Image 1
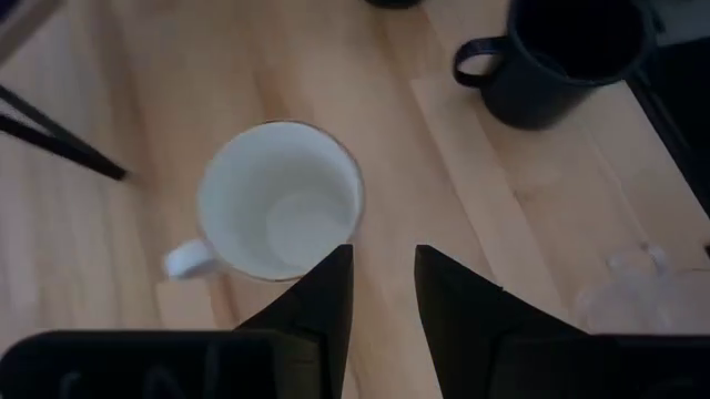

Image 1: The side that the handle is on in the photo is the left.
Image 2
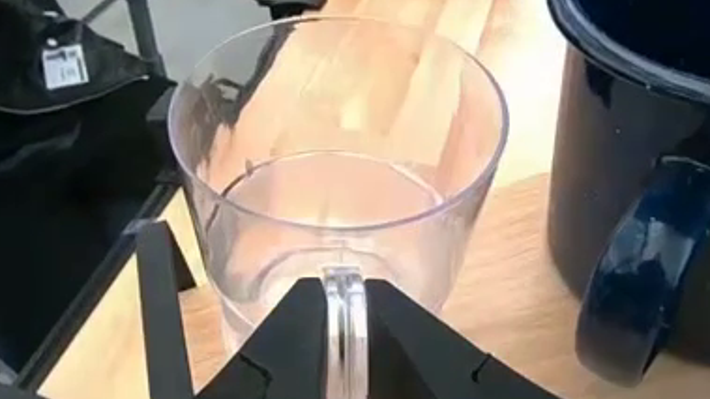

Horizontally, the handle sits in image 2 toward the right.
